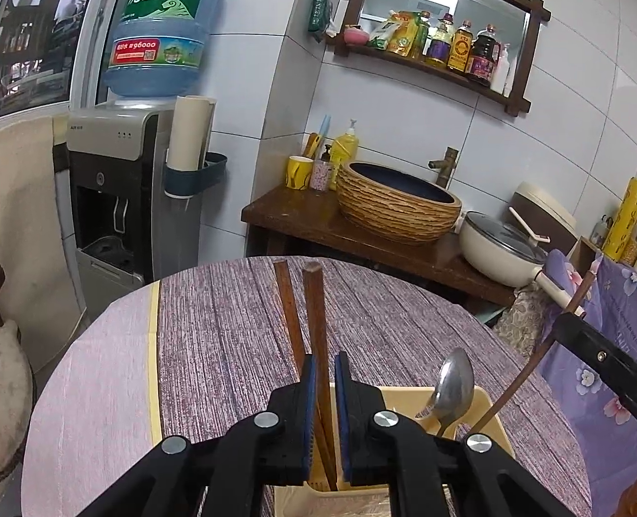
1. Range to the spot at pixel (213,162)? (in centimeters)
about 69.5 cm
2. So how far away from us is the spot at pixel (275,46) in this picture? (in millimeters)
about 630 mm
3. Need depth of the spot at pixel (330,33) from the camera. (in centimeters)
about 71.0 cm
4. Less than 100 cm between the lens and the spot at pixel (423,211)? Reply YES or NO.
YES
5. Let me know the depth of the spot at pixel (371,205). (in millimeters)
about 751 mm
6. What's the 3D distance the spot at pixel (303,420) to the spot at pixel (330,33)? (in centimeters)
about 95.7 cm
